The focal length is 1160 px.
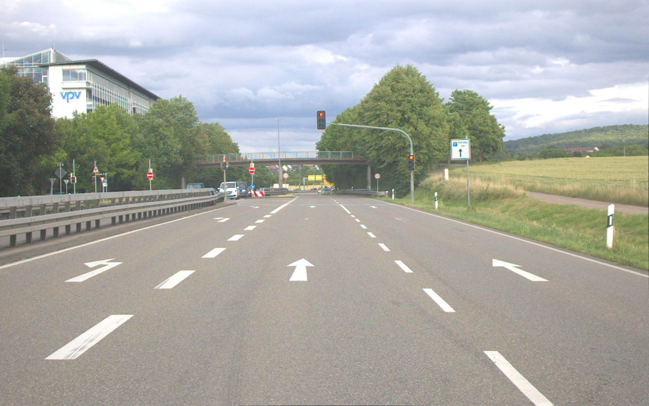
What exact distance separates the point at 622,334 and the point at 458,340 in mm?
1727

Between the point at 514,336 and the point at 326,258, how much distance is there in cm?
1108

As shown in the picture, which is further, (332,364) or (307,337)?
(307,337)

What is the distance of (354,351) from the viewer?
10.2 metres

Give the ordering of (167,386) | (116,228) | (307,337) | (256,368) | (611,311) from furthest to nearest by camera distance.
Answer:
1. (116,228)
2. (611,311)
3. (307,337)
4. (256,368)
5. (167,386)

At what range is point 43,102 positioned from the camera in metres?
71.3

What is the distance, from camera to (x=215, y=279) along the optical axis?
56.7 feet

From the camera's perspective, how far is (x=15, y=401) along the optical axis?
7.91 m

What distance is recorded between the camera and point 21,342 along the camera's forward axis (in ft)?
35.0

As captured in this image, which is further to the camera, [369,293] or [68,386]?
[369,293]

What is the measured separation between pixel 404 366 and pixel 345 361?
1.66 feet

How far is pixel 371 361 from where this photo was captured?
9.56m

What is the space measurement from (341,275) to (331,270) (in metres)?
1.19

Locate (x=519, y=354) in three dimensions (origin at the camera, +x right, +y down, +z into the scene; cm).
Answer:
(172, 134, 1012)

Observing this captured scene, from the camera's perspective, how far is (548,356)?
32.8 feet

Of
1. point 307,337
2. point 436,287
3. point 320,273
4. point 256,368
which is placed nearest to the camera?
point 256,368

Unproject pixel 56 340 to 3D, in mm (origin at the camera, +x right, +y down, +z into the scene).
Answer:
(-2478, 1312, 10811)

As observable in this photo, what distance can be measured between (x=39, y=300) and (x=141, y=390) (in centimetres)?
660

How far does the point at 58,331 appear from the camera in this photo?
452 inches

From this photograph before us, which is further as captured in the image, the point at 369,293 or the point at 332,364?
the point at 369,293

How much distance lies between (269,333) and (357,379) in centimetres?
288

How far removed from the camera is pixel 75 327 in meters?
11.8

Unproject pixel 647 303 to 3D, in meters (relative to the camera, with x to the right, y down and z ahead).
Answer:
(4.01, 1.28, 14.26)
